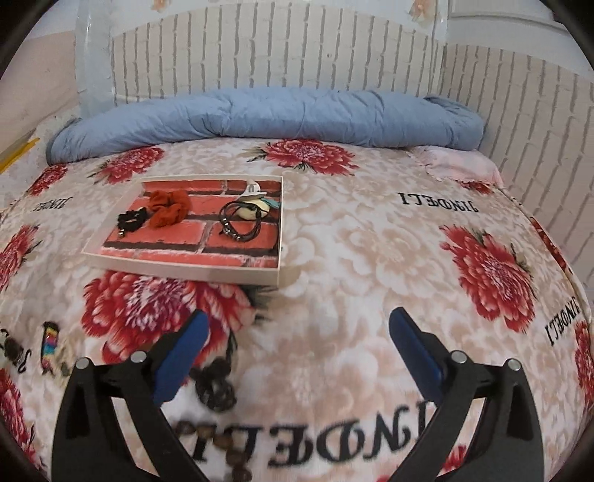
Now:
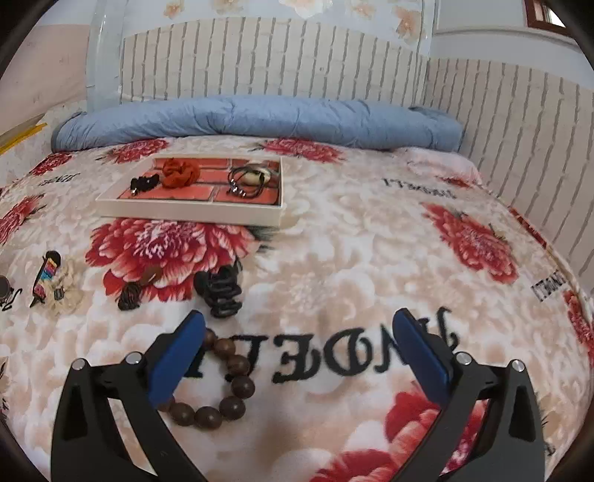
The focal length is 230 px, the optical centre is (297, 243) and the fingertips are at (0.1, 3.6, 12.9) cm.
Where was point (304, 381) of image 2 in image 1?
[297, 467]
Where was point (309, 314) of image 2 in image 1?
[305, 404]
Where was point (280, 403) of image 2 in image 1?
out of view
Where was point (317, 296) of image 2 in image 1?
[315, 385]
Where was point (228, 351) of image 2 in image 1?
[227, 446]
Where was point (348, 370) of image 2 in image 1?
[337, 458]
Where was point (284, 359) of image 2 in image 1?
[279, 449]
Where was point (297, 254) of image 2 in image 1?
[296, 327]
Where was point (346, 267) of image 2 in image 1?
[350, 346]
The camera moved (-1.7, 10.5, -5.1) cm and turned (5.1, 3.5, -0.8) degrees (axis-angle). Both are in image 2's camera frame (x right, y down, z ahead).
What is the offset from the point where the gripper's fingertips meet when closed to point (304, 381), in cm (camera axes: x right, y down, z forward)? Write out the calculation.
In image 1: (297, 467)
Lens distortion: too large to triangulate
Depth by eye ≈ 16.4 cm
Right of the camera ≈ 0.6 cm
Down from the camera ≈ 11.4 cm
From the fingertips = (right, down, depth) - fingertips = (0.6, 11.4, 16.4) - (0.1, 3.6, 12.9) = (0.5, 7.8, 3.5) cm
Would closing now pinch that exact spot? no
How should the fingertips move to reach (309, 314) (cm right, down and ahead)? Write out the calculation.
In image 1: (305, 404)
Lens distortion: too large to triangulate
Depth by eye ≈ 22.1 cm
Right of the camera ≈ 1.2 cm
Down from the camera ≈ 7.1 cm
From the fingertips = (right, down, depth) - fingertips = (1.2, 7.1, 22.1) - (0.1, 3.6, 12.9) = (1.1, 3.5, 9.2) cm
Would closing now pinch that exact spot? no
